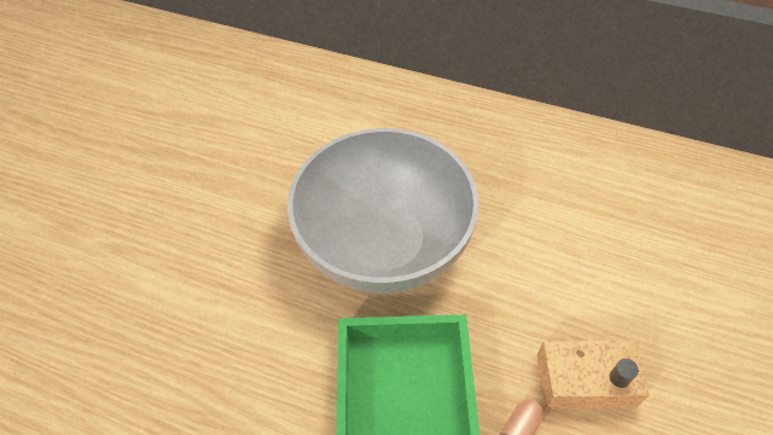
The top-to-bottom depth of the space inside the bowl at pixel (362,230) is 5 centimeters.
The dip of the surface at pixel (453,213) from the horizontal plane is 50 degrees.
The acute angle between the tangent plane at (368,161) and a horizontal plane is 58 degrees.
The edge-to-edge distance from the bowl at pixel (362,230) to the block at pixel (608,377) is 8 centimeters.
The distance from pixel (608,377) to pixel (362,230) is 21 centimeters.
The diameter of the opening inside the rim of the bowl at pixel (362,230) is 13 centimeters.
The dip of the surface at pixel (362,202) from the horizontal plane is 30 degrees.
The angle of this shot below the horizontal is 55 degrees.
